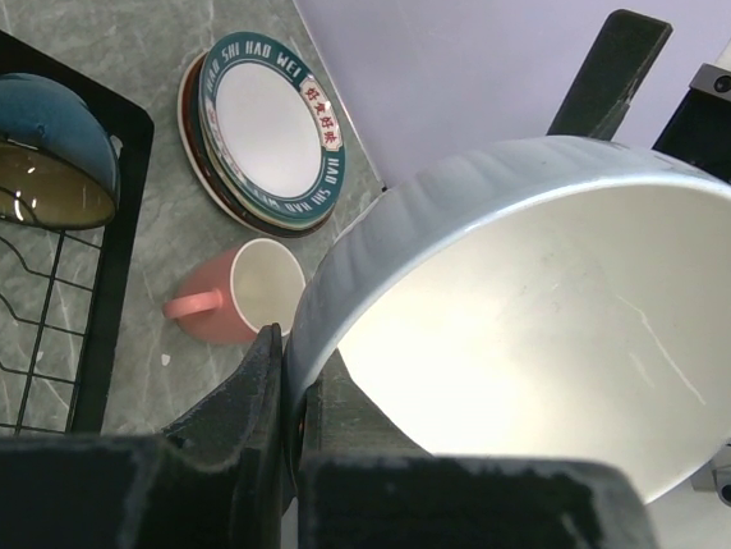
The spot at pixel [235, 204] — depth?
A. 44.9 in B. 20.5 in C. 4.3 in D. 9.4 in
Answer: B. 20.5 in
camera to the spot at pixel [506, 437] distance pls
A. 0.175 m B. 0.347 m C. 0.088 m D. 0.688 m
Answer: A. 0.175 m
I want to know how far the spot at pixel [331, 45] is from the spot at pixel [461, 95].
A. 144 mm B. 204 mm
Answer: B. 204 mm
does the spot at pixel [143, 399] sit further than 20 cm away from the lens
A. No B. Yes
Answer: B. Yes
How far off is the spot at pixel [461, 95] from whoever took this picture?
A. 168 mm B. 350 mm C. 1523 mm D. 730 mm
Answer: D. 730 mm
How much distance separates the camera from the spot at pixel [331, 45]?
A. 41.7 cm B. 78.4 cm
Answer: B. 78.4 cm
